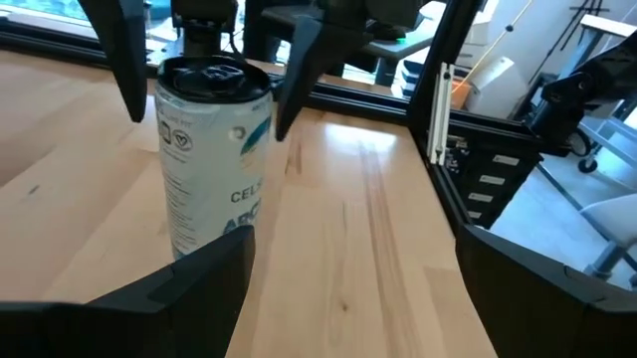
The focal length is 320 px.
Find the depth of the spot at (552, 153). Answer: About 55.8 cm.
how far away is the spot at (516, 16) from the spot at (226, 31) Answer: About 294.9 cm.
What's the depth of the spot at (352, 149) in this frame? Answer: About 44.4 cm.
